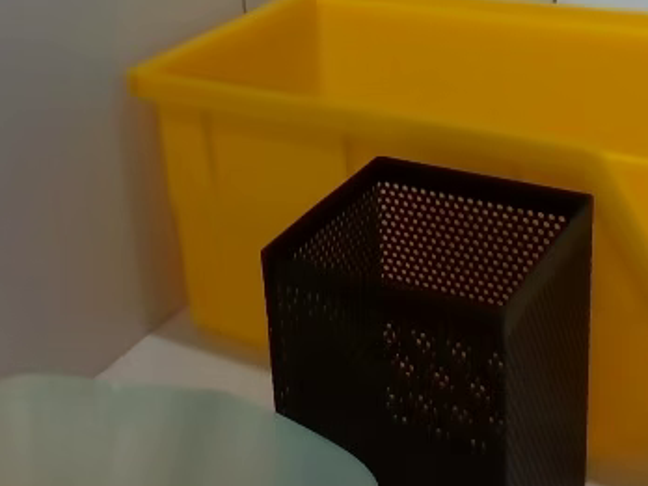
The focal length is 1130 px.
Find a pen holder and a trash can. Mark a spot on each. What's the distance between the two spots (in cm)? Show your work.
Pen holder: pixel (427, 356), depth ≈ 29.3 cm
Trash can: pixel (492, 135), depth ≈ 35.0 cm
Offset in the image plane ≈ 6.2 cm
Depth offset = 35.0 - 29.3 = 5.7 cm
Straight-line distance = √(offset in the image plane² + depth offset²) = √(6.2² + 5.7²) = 8.4 cm
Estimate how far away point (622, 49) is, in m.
0.454
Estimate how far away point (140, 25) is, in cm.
44.8
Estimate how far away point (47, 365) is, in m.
0.427
